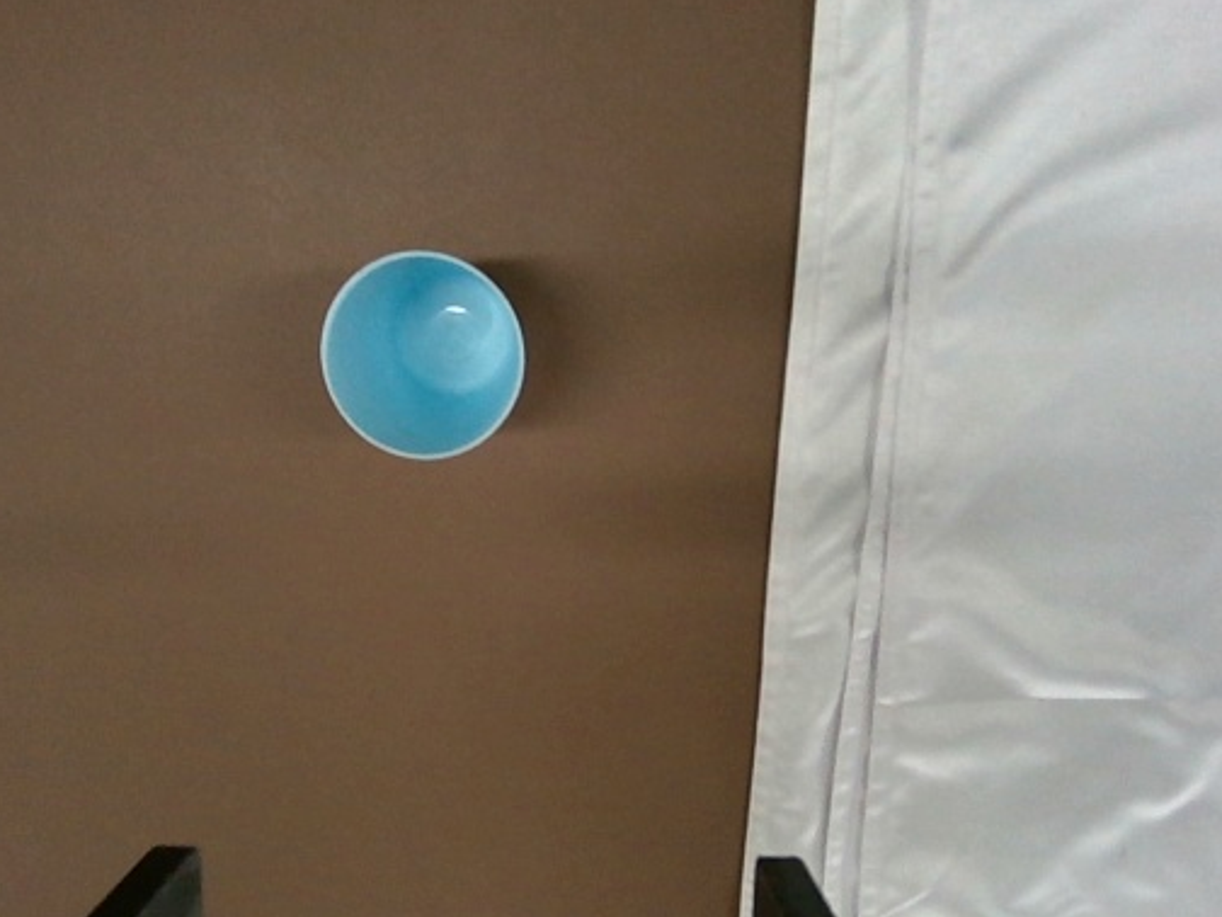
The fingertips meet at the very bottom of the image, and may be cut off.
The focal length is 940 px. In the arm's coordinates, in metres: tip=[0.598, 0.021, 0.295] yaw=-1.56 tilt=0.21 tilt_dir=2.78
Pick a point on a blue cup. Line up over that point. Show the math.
Blue cup: at (423, 355)
Spot straight below the gripper: (564, 498)
Gap right in the image ≈ -0.064 m
Gap up in the image ≈ 0.068 m
Image right, in the arm's axes = (cos(yaw), sin(yaw)) = (cos(-1.56), sin(-1.56)) = (0.011, -1.000)
Image up, in the arm's axes = (-sin(yaw), cos(yaw)) = (1.000, 0.011)
Move = gap right × image right + gap up × image up = -0.064 × (0.011, -1.000) + 0.068 × (1.000, 0.011) = (0.067, 0.065) m
New position = tip + move = (0.598, 0.021) + (0.067, 0.065) = (0.665, 0.086) m
Distance to move = √(0.067² + 0.065²) = 0.093 m
Lined up to begin with (within 0.02 m)? 0.093 ≥ 0.02, so no
